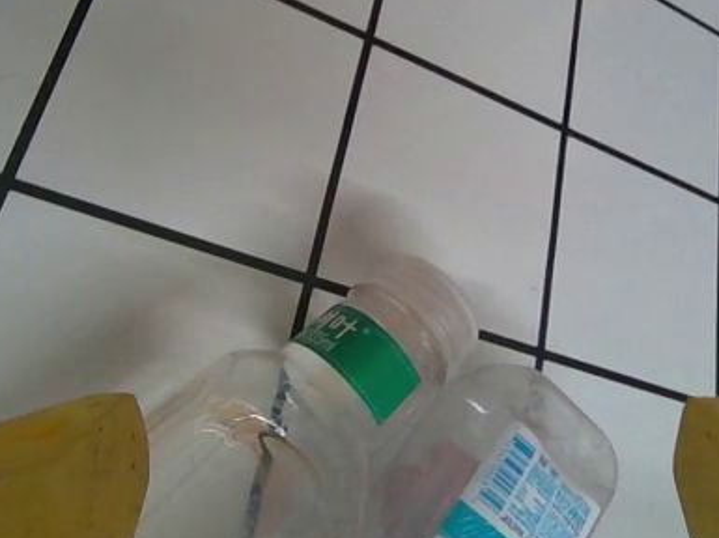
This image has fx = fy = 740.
To get to the blue-labelled bottle @ (507, 505) in this view, which way must the green-banded bottle @ (366, 365) slide, left or right?
Answer: Right.
In the image, to move the green-banded bottle @ (366, 365) to the blue-labelled bottle @ (507, 505), is the direction down or up?
Answer: Down.
Assess: does a 10 centimeters forward motion of the gripper leave the fingertips short of the blue-labelled bottle @ (507, 505)? Return a boolean.
Answer: False
